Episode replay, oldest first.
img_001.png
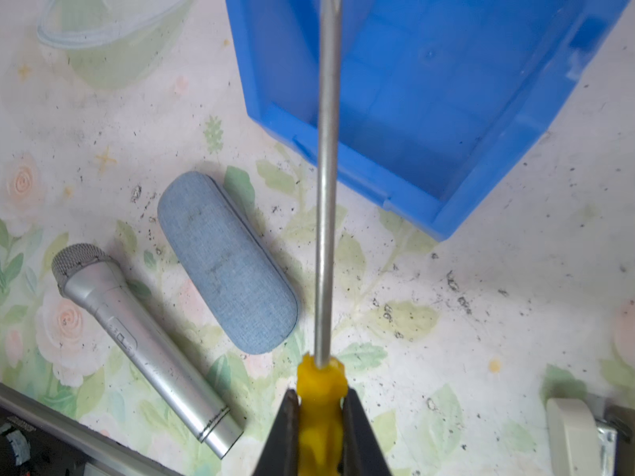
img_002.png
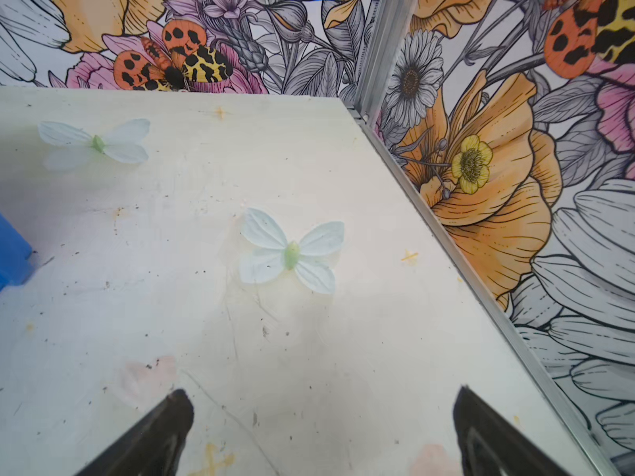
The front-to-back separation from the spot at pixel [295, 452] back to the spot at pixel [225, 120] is 0.20 metres.
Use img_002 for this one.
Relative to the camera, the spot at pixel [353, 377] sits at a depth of 0.19 metres.
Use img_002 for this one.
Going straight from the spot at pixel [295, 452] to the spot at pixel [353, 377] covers 0.06 metres.
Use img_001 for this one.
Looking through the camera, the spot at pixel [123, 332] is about 0.24 metres away.
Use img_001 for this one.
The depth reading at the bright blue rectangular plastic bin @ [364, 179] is 0.16 metres.
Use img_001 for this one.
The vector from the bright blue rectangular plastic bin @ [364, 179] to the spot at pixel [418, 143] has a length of 0.07 metres.
